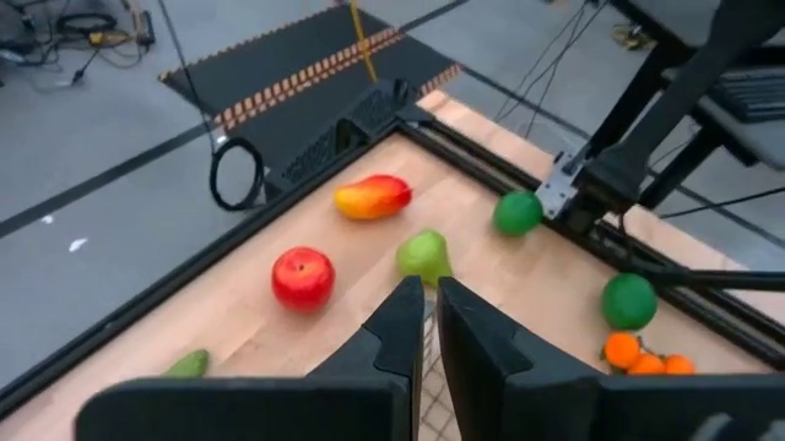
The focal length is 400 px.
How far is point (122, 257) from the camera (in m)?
1.403
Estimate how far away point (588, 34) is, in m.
3.044
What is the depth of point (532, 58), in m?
2.687
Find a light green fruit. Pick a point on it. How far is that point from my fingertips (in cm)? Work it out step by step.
Where the fingertips would meet: pixel (432, 293), depth ≈ 11.0 cm
Light green fruit: pixel (421, 256), depth ≈ 52.8 cm
Ahead = object depth − fingertip depth = 52.8 − 11.0 = 41.8 cm
Right of the fingertips ≈ 2.4 cm
Down from the fingertips ≈ 2.4 cm
Straight-line distance = √(ahead² + right² + down²) = √(41.8² + 2.4² + 2.4²) = 41.9 cm
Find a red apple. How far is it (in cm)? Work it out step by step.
Pixel: (303, 273)
Opposite edges: (272, 268), (331, 288)
Size in pixels = √((331 − 272)² + (288 − 268)²) = 62 px
Real size ≈ 7.4 cm
Distance from the camera = focal length × real size / size in pixels = 400 × 7.4 / 62 = 47.7 cm
